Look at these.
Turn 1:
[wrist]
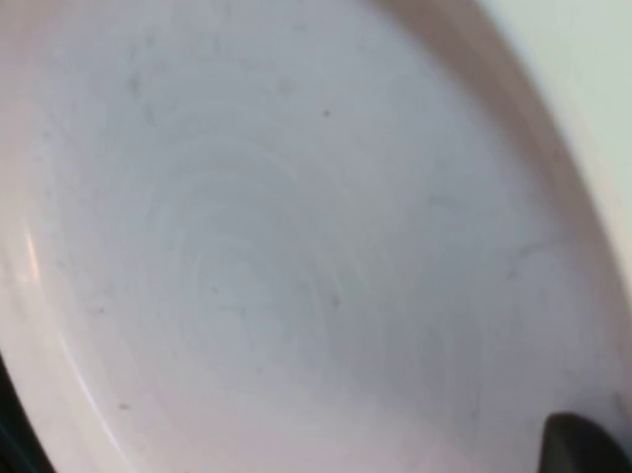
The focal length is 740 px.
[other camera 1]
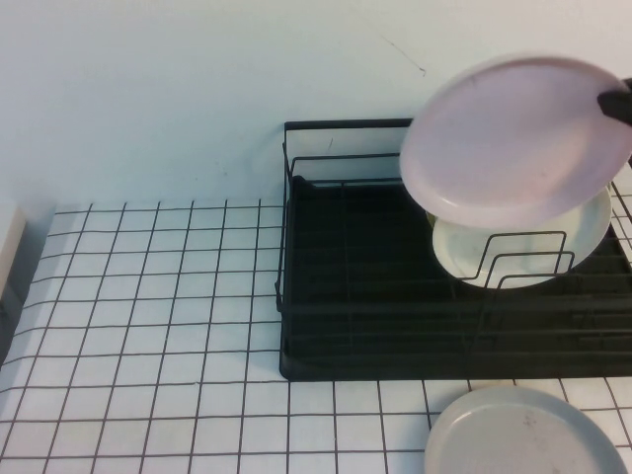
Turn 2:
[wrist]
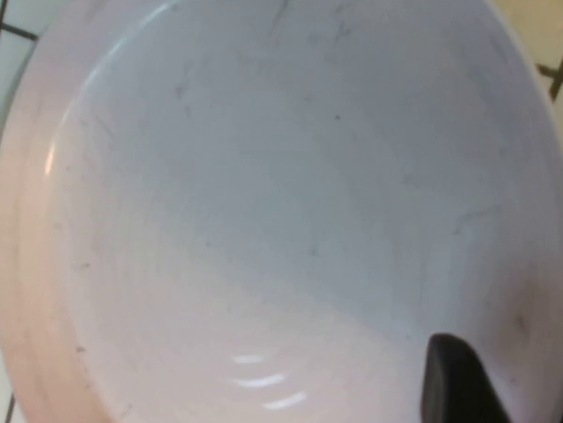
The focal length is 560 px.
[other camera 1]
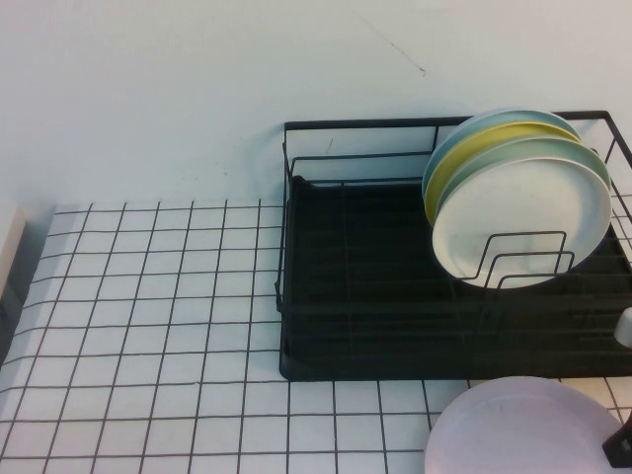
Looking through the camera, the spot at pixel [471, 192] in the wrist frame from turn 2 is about one hundred sixty-one millimetres away.
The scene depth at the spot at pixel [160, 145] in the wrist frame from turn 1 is one hundred seventy-seven millimetres.
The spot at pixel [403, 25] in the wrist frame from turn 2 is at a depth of one hundred sixty-one millimetres.
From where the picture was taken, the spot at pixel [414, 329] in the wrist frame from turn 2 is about one hundred seventy-one millimetres away.
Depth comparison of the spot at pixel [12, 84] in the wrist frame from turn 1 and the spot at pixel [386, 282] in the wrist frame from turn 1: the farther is the spot at pixel [12, 84] in the wrist frame from turn 1.
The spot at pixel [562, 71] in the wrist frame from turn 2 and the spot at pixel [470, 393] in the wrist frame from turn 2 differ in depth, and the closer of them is the spot at pixel [470, 393] in the wrist frame from turn 2.
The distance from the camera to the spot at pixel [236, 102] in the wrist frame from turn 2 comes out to one hundred seventy-nine millimetres.
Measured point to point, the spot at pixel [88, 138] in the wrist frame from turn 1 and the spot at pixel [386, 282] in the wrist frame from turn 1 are eighty-eight millimetres apart.
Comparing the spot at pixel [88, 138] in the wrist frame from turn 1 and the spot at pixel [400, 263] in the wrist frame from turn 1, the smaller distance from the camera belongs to the spot at pixel [400, 263] in the wrist frame from turn 1.
